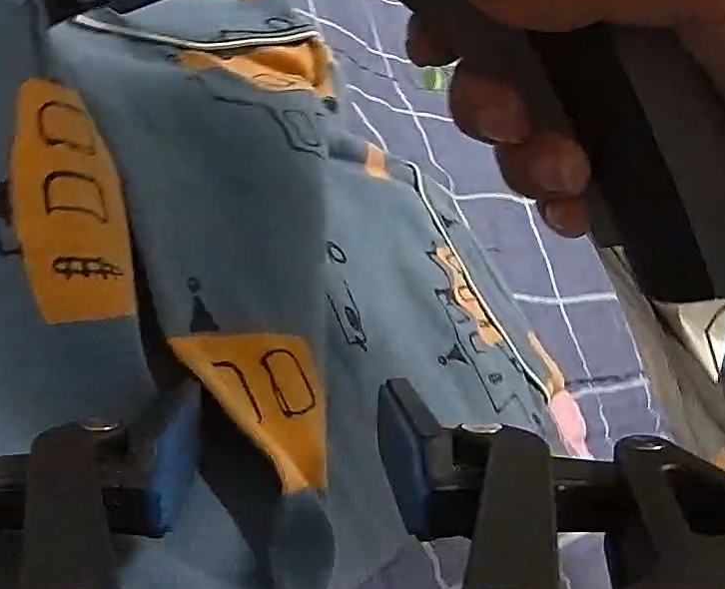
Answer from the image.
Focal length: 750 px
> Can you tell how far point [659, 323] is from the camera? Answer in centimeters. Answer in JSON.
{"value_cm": 81.5}
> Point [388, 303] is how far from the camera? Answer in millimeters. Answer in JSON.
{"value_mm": 262}
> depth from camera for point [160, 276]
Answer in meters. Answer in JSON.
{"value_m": 0.179}
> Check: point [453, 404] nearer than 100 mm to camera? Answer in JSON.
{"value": false}
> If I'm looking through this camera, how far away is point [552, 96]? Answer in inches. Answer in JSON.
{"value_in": 7.0}
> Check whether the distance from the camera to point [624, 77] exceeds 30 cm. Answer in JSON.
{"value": false}
